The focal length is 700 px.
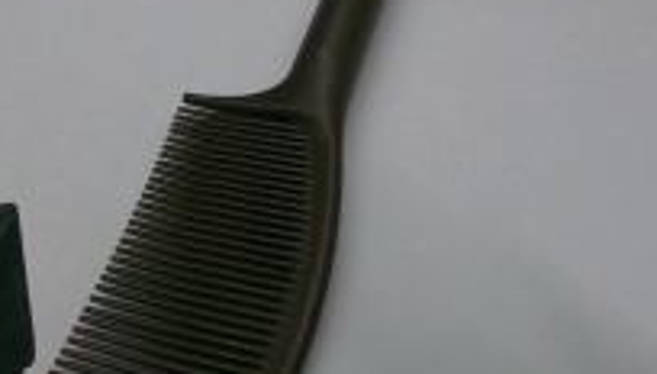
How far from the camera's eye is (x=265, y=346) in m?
0.151

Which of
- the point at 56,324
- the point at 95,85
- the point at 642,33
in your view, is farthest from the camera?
the point at 642,33

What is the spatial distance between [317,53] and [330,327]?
0.257 ft

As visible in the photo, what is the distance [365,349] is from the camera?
0.512 ft

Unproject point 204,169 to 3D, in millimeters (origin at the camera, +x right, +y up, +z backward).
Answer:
(-32, 4, -178)

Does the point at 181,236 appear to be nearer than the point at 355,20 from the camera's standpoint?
Yes

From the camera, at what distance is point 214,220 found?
0.169 metres

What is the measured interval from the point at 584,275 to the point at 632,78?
0.074 m

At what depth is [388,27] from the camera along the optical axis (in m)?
0.223

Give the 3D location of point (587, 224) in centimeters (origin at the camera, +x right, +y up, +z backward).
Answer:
(6.6, -0.9, -17.9)

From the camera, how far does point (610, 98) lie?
0.678 ft

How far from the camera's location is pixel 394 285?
0.166 m

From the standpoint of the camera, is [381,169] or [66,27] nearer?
[381,169]

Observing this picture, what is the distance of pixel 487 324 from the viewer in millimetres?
161

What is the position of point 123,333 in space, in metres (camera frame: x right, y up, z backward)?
(-0.045, -0.032, -0.153)

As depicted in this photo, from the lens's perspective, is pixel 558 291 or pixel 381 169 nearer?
pixel 558 291

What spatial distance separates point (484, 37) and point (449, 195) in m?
0.065

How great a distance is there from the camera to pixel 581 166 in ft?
0.627

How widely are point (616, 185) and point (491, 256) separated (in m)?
0.043

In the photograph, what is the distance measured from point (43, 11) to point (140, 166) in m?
0.076

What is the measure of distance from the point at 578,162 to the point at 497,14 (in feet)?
0.206

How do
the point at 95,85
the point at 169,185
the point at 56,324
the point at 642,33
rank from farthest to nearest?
1. the point at 642,33
2. the point at 95,85
3. the point at 169,185
4. the point at 56,324

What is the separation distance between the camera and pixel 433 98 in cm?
20.4
